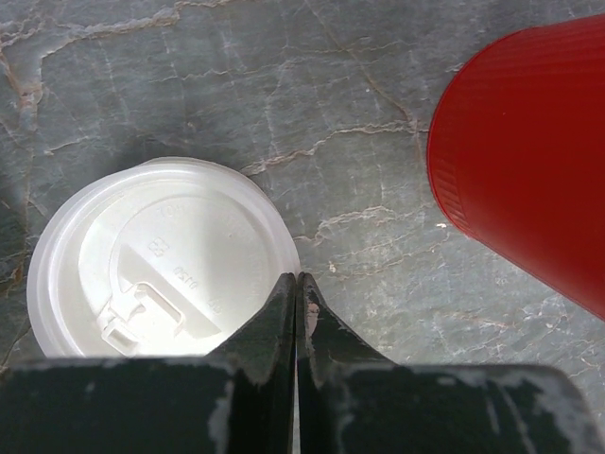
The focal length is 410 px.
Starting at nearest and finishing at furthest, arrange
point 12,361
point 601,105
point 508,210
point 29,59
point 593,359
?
1. point 601,105
2. point 508,210
3. point 29,59
4. point 12,361
5. point 593,359

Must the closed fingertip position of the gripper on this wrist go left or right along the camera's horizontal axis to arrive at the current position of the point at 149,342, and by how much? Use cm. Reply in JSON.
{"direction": "left", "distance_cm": 6.3}

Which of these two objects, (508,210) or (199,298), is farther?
(199,298)

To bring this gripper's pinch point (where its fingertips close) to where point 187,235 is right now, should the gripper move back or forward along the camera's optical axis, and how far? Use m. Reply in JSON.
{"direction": "forward", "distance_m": 0.022}

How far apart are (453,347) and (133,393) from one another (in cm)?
23.2

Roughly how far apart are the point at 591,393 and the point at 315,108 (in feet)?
0.831

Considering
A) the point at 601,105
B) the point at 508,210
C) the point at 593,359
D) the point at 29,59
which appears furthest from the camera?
the point at 593,359

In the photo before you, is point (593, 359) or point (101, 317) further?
point (593, 359)

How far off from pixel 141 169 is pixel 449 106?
13.3cm

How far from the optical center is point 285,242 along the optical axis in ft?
0.575

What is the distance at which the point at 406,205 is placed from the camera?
0.665ft

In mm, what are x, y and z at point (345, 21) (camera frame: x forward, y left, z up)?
(173, -18, 87)

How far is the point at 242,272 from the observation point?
0.578 feet

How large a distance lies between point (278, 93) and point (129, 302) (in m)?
0.109

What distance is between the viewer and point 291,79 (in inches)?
6.98

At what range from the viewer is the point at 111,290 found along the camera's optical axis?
0.552 feet

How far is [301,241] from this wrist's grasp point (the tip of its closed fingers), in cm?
5.3

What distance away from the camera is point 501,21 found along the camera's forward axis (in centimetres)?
18.2

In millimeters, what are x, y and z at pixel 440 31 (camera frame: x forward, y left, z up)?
(180, -61, 86)

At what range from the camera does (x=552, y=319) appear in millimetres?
237

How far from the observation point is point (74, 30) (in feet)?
0.527

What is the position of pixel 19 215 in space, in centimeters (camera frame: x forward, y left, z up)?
(17.9, 12.5, 0.5)

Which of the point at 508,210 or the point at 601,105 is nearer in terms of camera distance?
the point at 601,105

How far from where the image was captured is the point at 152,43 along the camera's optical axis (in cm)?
16.6

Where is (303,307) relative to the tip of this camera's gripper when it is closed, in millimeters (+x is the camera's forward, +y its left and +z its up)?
(-43, -3, -2)

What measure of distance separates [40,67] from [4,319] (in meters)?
0.118

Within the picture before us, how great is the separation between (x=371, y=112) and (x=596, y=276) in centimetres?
11.3
